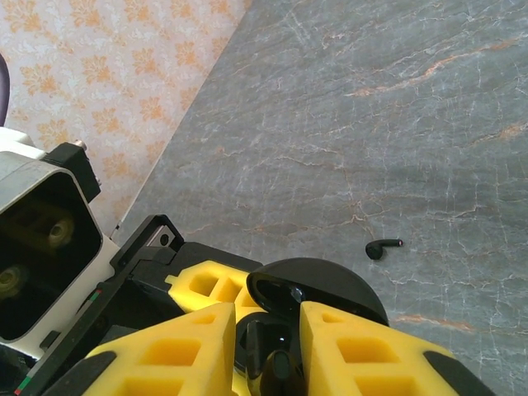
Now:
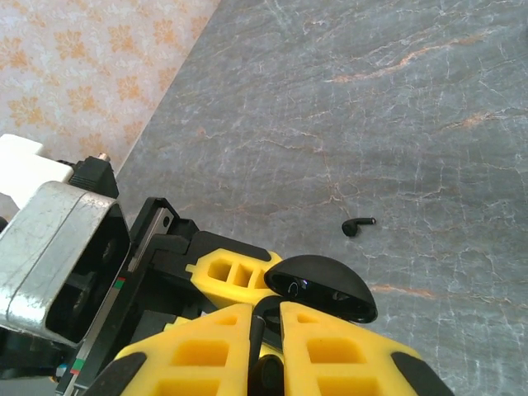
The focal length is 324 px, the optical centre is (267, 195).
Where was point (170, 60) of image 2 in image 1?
[191, 80]
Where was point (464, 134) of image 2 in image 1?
[501, 146]
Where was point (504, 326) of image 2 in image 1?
out of view
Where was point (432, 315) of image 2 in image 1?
[472, 353]
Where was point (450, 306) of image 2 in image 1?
[493, 343]
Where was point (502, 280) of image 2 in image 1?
out of view
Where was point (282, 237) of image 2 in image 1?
hidden
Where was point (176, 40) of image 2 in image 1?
[198, 61]
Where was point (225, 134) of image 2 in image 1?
[244, 151]
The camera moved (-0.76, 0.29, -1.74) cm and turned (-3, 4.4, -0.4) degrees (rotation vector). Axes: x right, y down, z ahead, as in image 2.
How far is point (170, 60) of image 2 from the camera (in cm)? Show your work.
In image 1: (191, 80)
Lens distortion: small
Without the rotation = (191, 80) rotated by (3, -4.4, 0.4) degrees = (163, 57)
Shift in x = 163 - 170 = -7 px, too small to triangulate
Depth ≈ 71.3 cm
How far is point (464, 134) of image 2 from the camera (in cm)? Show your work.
In image 1: (501, 146)
Lens distortion: small
Without the rotation = (501, 146) rotated by (3, -4.4, 0.4) degrees = (467, 133)
Shift in x = 467 - 464 = 3 px, too small to triangulate
Depth ≈ 30.2 cm
